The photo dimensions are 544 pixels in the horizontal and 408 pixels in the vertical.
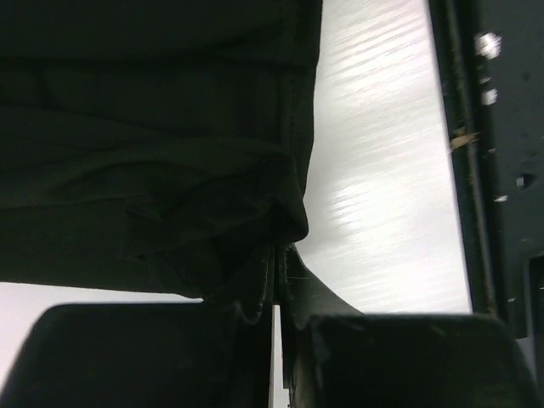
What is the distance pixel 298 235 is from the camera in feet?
0.491

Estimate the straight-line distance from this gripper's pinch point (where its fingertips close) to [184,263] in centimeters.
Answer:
4.5

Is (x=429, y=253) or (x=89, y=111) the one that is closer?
(x=89, y=111)

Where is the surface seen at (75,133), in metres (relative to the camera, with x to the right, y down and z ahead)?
(-0.084, -0.029, 0.137)

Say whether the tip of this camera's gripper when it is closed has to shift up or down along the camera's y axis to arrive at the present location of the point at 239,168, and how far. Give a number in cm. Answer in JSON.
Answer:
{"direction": "up", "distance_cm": 3.4}

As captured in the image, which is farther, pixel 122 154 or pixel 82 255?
pixel 82 255

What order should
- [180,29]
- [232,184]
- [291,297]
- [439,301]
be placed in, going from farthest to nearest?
[439,301], [232,184], [180,29], [291,297]

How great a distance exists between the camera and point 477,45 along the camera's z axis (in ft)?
0.398

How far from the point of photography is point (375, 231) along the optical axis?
6.05 inches

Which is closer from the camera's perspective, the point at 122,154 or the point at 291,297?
the point at 291,297

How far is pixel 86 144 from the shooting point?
138mm

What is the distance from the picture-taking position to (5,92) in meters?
0.132

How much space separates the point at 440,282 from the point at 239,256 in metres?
0.100

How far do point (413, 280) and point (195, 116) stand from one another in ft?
0.418

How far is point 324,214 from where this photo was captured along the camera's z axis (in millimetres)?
151

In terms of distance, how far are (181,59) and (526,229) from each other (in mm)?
164

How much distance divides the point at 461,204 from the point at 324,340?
0.139m

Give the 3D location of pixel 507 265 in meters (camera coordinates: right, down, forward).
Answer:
(0.109, 0.029, 0.155)

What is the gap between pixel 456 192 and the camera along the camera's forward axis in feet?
0.475

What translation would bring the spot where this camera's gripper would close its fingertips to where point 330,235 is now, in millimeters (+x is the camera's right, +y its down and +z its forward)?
(24, -5, 6)

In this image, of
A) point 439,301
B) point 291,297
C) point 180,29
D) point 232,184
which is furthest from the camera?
point 439,301

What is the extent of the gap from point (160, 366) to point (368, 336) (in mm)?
20

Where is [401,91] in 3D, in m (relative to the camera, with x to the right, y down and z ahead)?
(0.049, -0.045, 0.130)

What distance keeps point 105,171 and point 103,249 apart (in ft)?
0.132

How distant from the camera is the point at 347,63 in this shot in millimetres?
127

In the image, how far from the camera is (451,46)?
12.3cm

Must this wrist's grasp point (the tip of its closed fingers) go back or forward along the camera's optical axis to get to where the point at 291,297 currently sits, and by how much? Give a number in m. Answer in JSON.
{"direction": "back", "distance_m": 0.067}
